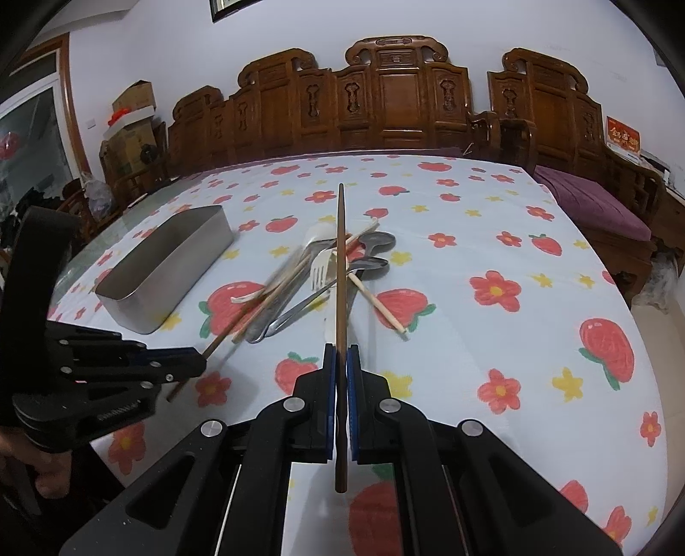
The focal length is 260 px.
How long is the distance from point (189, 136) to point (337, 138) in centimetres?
116.9

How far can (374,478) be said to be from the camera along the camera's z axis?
124 mm

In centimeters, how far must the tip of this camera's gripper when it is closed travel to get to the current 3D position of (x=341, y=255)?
6.8

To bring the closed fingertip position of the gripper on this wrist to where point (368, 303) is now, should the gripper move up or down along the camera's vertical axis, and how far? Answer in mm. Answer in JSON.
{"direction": "up", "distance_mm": 23}

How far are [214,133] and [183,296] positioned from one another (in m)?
1.685

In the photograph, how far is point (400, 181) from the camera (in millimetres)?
468

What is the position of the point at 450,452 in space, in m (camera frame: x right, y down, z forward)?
(0.032, 0.048, 0.061)

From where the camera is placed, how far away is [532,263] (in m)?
0.245

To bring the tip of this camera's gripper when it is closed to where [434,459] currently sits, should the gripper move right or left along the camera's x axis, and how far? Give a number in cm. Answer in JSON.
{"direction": "right", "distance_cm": 2.3}

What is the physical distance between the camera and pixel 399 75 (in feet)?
3.169

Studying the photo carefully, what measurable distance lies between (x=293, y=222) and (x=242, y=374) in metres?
0.251

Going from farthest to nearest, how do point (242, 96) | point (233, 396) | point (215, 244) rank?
point (242, 96), point (215, 244), point (233, 396)

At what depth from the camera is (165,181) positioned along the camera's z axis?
157.4cm

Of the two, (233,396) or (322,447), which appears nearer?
(322,447)

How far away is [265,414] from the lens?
7.2 cm

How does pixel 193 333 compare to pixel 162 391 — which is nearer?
pixel 162 391

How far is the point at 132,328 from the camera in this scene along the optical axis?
23.6cm

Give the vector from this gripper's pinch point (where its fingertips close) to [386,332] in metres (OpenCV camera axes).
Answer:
(0.035, -0.001, 0.079)

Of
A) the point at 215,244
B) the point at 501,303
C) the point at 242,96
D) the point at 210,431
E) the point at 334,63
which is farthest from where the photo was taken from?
the point at 242,96

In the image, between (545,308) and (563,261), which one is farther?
(563,261)

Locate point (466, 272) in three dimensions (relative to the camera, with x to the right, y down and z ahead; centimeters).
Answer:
(12.9, -1.6, 24.9)

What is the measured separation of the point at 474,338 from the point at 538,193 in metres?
0.426

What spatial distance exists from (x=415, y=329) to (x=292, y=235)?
219 millimetres

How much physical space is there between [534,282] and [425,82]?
124.5 centimetres

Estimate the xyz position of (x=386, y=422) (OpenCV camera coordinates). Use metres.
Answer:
(0.014, 0.041, 0.074)

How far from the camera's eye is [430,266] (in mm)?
263

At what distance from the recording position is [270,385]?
0.183 m
